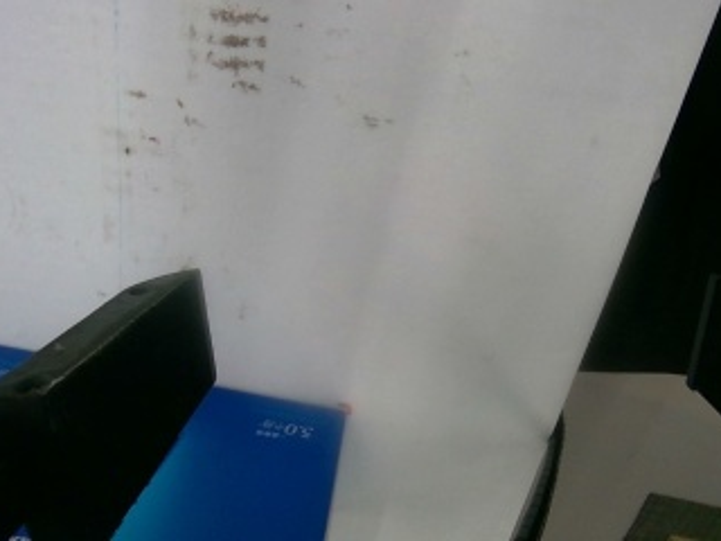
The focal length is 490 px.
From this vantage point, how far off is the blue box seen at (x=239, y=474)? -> Around 27.1 cm.
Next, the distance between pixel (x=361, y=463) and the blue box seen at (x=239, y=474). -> Roughly 11.0 cm in a straight line.
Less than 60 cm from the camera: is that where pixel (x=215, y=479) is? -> Yes.
